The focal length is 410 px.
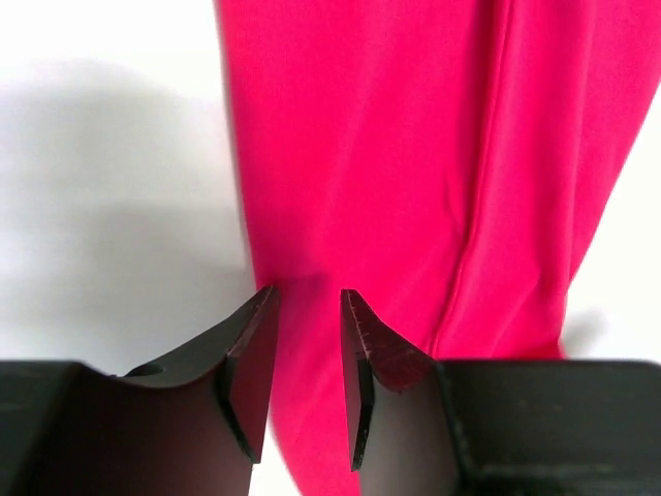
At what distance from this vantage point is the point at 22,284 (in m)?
0.124

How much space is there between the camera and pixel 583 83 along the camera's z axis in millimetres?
162

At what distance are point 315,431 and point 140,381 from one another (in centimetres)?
16.6

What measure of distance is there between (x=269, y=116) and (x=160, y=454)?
0.326 feet

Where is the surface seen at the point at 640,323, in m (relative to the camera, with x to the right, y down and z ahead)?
(0.266, 0.060, 0.335)

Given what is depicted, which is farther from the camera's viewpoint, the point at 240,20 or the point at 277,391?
the point at 277,391

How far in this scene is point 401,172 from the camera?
0.510 feet

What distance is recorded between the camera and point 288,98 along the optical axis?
0.125 meters

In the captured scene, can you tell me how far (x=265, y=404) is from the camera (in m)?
0.126

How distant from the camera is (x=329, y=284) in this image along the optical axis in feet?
0.553

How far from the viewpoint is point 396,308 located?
0.189 meters

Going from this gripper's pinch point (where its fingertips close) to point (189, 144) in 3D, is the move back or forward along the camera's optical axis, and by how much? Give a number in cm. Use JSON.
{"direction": "back", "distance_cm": 2.5}

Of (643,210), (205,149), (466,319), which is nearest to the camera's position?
(205,149)

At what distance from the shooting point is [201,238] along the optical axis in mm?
141

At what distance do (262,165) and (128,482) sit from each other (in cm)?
10.2

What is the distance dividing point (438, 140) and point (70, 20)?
123 mm

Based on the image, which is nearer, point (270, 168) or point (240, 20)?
point (240, 20)

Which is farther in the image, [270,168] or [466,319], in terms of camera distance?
[466,319]

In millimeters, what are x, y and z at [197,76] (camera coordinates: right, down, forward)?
(-36, -50, 116)

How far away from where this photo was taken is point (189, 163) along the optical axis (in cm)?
12.7

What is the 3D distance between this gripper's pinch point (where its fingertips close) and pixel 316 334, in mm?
35

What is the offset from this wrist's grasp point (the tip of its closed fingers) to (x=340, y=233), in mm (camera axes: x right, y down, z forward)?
(12, -24, 8)

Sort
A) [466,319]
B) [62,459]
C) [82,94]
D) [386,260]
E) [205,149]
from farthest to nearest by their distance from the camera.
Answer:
1. [466,319]
2. [386,260]
3. [205,149]
4. [82,94]
5. [62,459]

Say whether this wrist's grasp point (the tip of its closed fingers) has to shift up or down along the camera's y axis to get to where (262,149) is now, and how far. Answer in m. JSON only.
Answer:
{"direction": "up", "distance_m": 0.050}

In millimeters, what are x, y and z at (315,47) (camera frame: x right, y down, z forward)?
(-2, -61, 120)

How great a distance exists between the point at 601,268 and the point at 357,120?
212mm

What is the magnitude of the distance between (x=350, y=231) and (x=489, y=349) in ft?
0.399
